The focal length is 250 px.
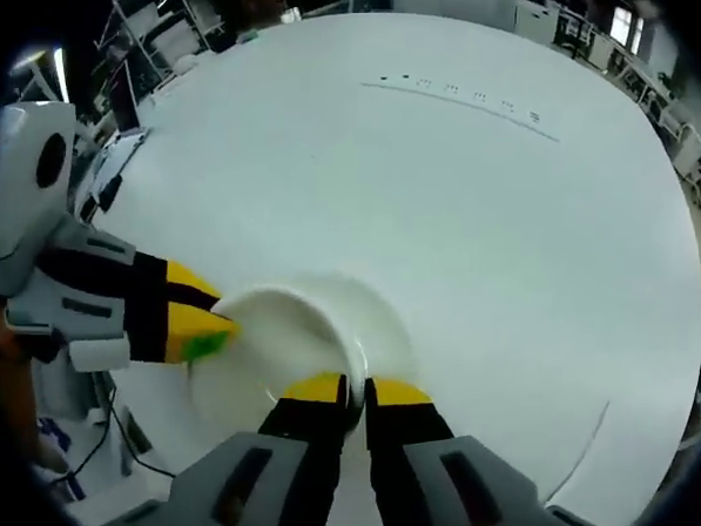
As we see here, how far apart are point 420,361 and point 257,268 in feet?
0.520

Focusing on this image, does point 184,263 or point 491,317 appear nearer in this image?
point 491,317

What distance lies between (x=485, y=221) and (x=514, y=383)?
140mm

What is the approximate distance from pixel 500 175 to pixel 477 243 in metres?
0.091

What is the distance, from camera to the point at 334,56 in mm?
383

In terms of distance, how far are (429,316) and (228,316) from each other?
0.144 m

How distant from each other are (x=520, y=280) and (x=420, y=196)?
116 millimetres

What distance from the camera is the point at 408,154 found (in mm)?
238

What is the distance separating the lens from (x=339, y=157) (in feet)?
0.822

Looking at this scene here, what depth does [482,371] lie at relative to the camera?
15.1cm

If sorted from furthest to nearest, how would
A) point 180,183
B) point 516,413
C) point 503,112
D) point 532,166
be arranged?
point 180,183 > point 503,112 > point 532,166 > point 516,413

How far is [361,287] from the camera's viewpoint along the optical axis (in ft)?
0.608

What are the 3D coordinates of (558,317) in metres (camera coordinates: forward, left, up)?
(0.150, -0.174, -0.047)

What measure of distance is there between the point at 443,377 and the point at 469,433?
0.172 feet

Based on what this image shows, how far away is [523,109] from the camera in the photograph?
24.7 cm

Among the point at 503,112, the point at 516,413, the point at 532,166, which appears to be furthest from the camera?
the point at 503,112

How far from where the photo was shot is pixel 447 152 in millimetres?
231

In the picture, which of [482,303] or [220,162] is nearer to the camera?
[482,303]

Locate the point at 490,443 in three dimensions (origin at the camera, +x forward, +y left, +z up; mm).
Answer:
(126, -103, -136)

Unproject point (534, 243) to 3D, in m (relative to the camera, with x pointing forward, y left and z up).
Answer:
(0.178, -0.166, 0.017)

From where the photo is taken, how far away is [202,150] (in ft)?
1.053

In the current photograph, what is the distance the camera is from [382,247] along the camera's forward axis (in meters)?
0.203

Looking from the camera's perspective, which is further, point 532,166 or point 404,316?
point 532,166
